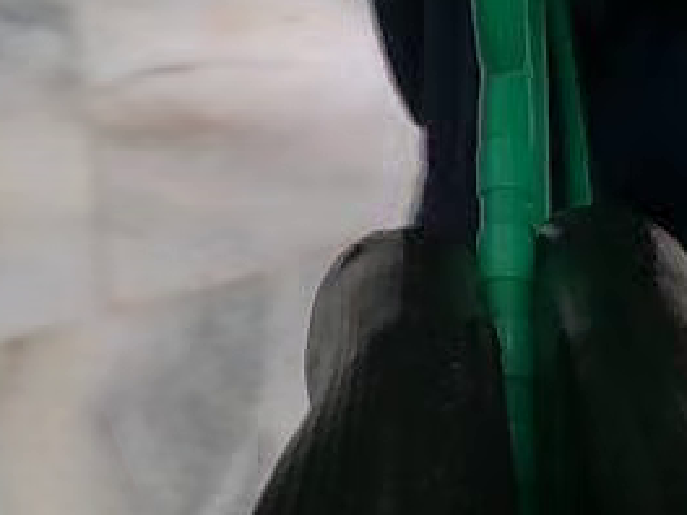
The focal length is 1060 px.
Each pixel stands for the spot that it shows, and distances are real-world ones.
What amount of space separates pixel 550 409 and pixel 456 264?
0.014 meters

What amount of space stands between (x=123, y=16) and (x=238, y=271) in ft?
0.846

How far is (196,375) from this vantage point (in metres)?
0.866

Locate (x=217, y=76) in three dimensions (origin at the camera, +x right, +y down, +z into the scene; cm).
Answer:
(-10.7, -15.7, 91.5)

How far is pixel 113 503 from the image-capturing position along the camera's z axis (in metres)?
0.859

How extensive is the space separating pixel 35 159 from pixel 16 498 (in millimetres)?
281

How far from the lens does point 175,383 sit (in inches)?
34.17

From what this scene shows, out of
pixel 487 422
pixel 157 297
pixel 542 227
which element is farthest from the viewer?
pixel 157 297

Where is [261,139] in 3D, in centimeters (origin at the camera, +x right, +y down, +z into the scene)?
(-6.7, -10.1, 89.7)

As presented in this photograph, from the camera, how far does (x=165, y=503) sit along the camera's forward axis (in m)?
0.851

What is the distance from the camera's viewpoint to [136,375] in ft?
2.873

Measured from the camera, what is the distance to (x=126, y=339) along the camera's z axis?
0.883 meters

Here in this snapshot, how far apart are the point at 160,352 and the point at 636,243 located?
2.678ft

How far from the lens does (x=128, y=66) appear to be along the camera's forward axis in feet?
3.055

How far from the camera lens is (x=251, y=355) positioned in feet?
2.825

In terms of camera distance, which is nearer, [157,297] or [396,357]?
[396,357]

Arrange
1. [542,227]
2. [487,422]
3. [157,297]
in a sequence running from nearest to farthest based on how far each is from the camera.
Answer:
[487,422], [542,227], [157,297]

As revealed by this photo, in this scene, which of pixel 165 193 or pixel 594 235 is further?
pixel 165 193

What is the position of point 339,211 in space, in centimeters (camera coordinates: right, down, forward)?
(-0.1, -3.8, 87.2)

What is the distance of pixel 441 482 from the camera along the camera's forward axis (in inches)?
2.41

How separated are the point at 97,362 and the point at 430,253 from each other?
2.726 feet

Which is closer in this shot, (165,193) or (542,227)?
(542,227)

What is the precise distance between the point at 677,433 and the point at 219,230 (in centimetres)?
83.4
